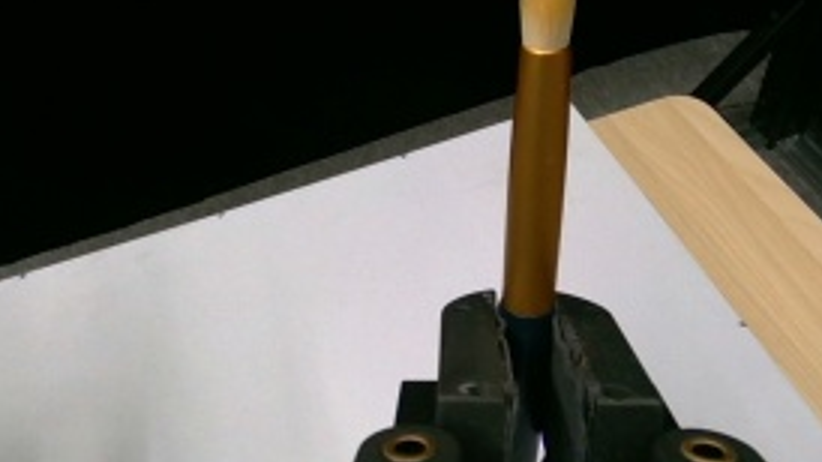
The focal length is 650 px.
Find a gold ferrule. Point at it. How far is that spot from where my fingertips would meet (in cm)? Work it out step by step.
Where the fingertips would meet: pixel (506, 335), depth: about 11.2 cm
Gold ferrule: pixel (541, 100), depth: about 8.1 cm
Ahead = object depth - fingertip depth = 8.1 - 11.2 = -3.1 cm
Right of the fingertips: about 0.2 cm
Down from the fingertips: about -3.1 cm
Total distance = sqrt(ahead^2 + right^2 + down^2) = sqrt((-3.1)^2 + 0.2^2 + (-3.1)^2) = 4.4 cm
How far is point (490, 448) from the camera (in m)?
0.08
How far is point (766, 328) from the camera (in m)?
0.36
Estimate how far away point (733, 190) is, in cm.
42.0
